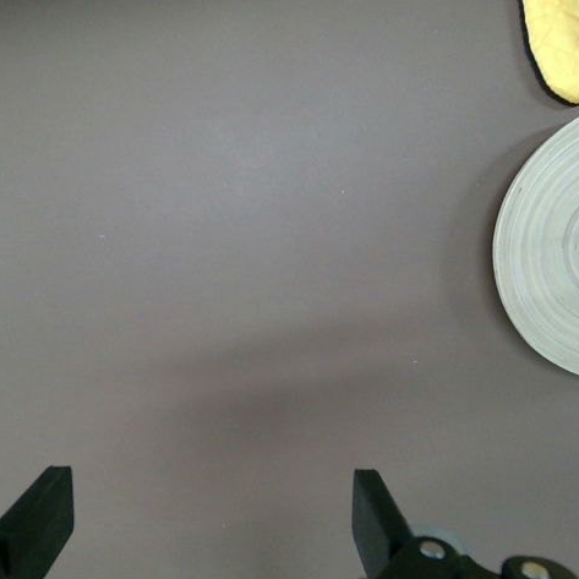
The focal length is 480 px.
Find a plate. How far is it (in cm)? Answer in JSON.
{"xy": [563, 231], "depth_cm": 50.7}
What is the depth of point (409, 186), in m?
0.52
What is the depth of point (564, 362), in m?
0.52
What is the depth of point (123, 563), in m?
0.61
